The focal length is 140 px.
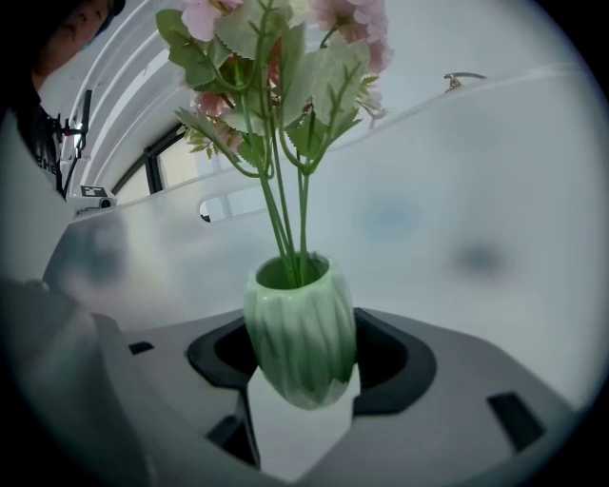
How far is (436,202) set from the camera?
15.70 inches

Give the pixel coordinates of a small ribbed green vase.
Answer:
(300,328)

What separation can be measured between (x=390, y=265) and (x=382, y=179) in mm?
312

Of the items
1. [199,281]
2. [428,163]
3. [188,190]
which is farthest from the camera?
[188,190]

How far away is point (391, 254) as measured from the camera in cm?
38.5

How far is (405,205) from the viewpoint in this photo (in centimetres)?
42.5

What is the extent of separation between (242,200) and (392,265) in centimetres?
72.0

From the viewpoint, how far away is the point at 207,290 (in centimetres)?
47.1

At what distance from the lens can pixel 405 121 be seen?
397 millimetres

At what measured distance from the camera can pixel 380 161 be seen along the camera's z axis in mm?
478

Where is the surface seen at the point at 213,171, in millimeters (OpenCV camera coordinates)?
(-479, -348, 620)

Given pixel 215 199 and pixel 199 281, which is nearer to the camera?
pixel 199 281

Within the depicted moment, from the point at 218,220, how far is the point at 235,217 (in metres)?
0.098

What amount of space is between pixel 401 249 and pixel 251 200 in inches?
26.75

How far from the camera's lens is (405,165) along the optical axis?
0.449m

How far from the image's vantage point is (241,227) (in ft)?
1.820

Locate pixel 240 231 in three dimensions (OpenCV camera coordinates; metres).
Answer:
(-0.269, -0.032, 0.546)

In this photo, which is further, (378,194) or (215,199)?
(215,199)
